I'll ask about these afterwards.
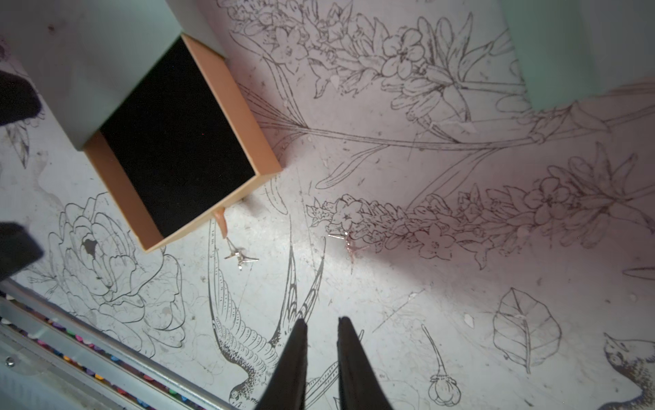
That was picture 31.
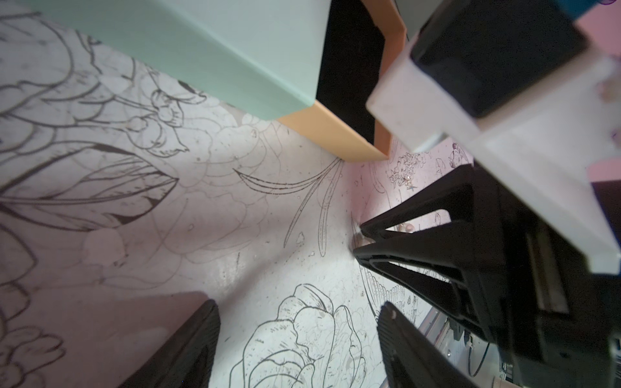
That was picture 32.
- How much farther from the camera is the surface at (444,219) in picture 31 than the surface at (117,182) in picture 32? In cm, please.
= 5.2
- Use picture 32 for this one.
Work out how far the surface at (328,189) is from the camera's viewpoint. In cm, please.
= 14.7
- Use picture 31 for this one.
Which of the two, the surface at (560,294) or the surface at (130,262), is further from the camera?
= surface at (130,262)
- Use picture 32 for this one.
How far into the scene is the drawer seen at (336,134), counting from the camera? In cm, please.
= 11.6
